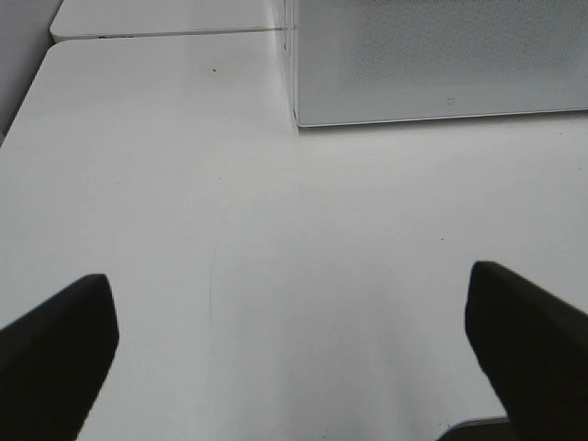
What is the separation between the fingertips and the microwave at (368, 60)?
Around 16.0 in.
